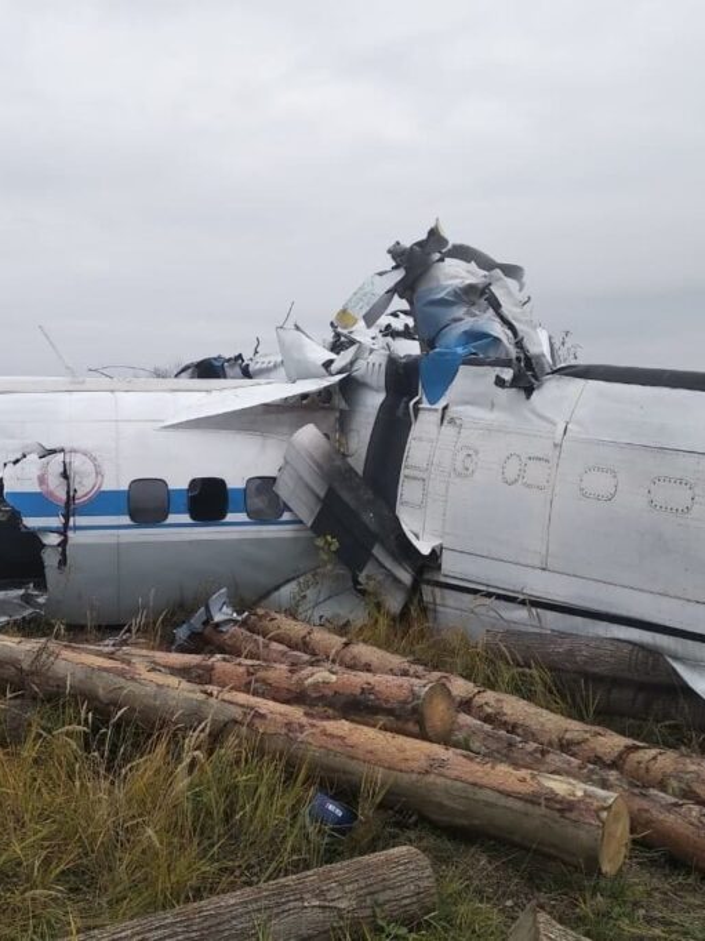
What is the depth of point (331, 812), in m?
4.633
